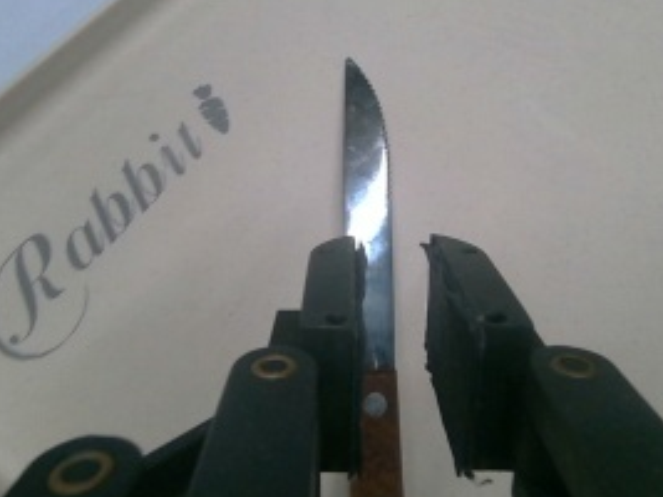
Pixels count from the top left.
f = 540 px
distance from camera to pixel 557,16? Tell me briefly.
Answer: The distance between the lens and pixel 557,16 is 8 inches.
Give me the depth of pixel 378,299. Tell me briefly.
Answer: Pixel 378,299 appears at a camera distance of 6 inches.
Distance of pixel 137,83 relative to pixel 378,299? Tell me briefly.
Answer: Taking depth into account, pixel 378,299 and pixel 137,83 are 4 inches apart.
